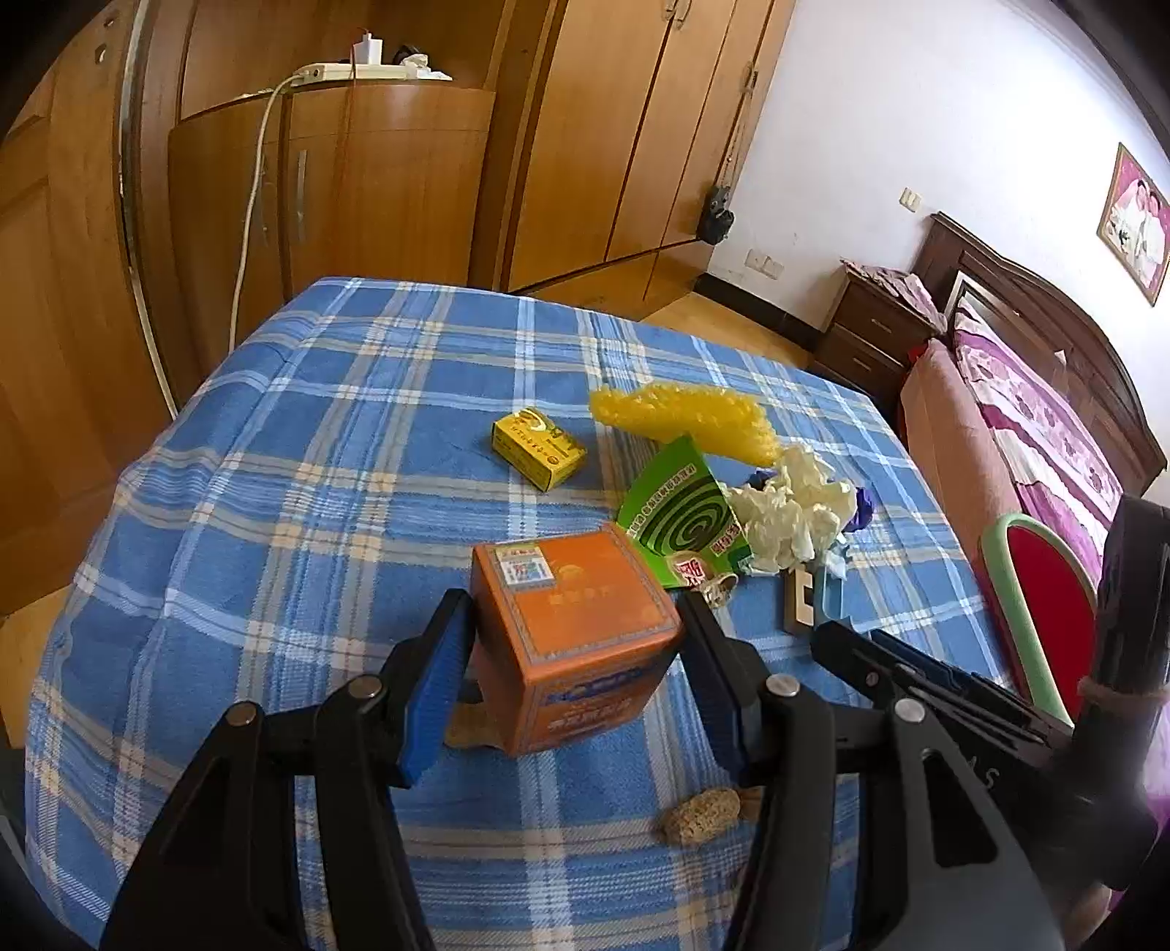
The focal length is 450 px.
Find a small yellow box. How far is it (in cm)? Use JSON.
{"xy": [526, 437], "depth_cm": 21.5}
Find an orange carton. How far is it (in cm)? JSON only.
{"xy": [578, 628], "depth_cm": 9.8}
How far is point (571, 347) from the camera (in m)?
0.316
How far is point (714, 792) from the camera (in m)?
0.122
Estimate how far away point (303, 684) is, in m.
0.126
